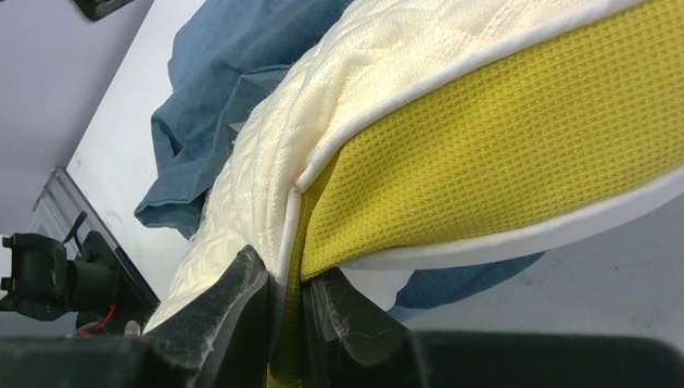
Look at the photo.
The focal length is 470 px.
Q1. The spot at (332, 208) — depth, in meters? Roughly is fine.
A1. Maybe 0.10 m.

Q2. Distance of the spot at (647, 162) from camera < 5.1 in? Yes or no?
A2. Yes.

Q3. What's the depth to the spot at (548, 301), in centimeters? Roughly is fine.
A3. 34 cm.

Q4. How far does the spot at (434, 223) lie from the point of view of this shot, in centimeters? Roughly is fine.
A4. It's 10 cm away.

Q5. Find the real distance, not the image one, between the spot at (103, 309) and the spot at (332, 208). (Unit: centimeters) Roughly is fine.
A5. That's roughly 56 cm.

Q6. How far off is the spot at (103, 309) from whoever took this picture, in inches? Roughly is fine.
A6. 22 in from the camera.

